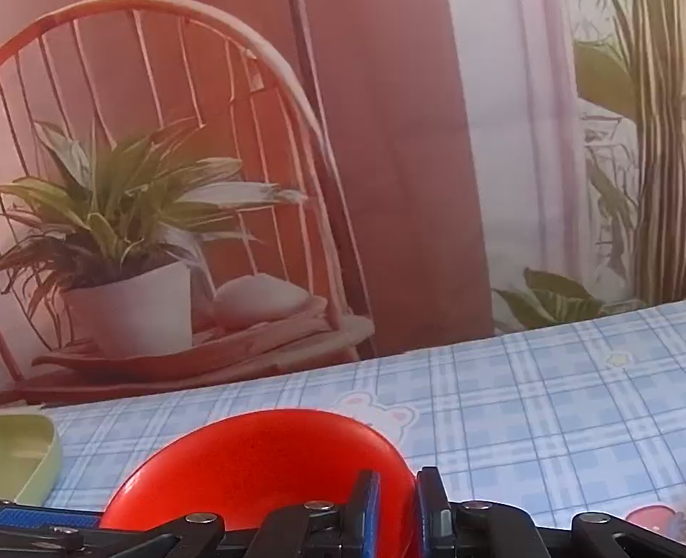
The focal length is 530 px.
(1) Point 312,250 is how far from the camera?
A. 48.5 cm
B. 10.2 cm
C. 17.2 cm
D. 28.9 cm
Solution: A. 48.5 cm
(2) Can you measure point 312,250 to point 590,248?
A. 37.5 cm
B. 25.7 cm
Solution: B. 25.7 cm
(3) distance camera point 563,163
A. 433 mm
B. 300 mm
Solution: A. 433 mm
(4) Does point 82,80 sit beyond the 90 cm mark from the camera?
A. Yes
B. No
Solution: B. No
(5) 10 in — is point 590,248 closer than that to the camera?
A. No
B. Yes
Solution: A. No
